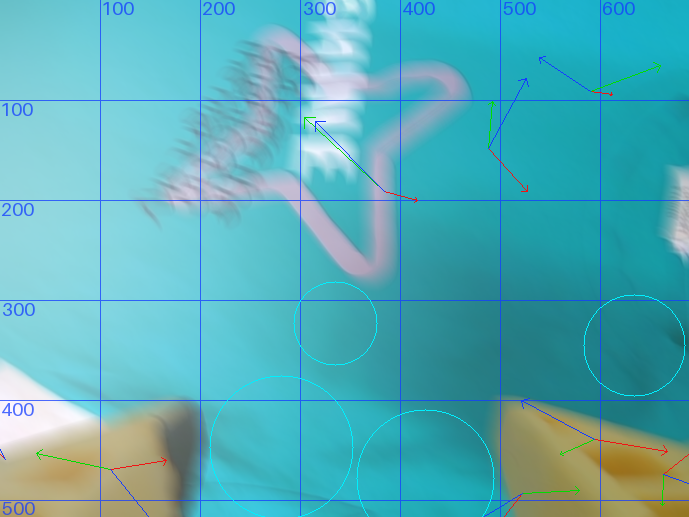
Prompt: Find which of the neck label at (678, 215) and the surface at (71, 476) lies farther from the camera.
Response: It would be the neck label at (678, 215).

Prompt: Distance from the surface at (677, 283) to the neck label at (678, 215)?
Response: Looks like 3.4 centimetres.

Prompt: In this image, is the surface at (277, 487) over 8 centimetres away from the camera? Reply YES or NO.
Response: YES

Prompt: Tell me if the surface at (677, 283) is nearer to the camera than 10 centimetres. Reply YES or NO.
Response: NO

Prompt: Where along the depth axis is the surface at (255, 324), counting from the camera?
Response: It's roughly 21.0 centimetres from the lens.

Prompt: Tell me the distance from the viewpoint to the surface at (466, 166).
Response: The surface at (466, 166) sits about 22.2 centimetres away.

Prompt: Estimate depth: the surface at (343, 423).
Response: About 18.7 centimetres from the camera.

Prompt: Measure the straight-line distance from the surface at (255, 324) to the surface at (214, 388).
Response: Best guess: 3.6 centimetres.

